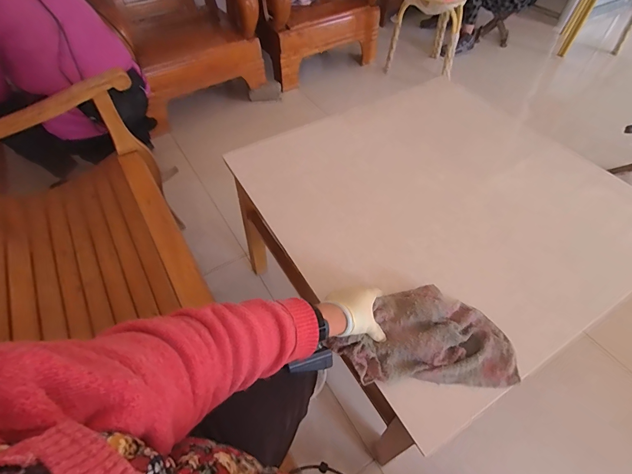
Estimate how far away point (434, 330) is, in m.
0.58
